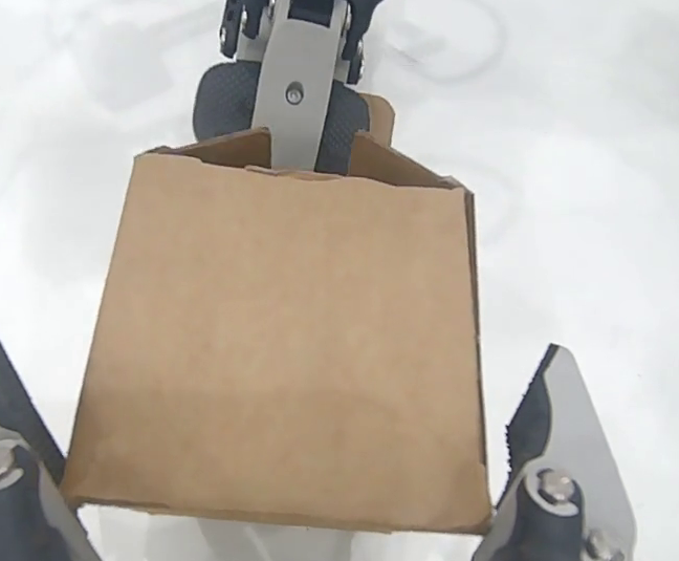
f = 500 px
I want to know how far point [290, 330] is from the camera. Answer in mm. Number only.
101
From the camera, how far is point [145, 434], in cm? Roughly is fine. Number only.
9
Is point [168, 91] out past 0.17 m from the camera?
yes
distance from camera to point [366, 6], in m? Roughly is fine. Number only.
0.15
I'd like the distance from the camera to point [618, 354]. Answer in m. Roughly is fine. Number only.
0.21
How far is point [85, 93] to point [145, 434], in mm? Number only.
198
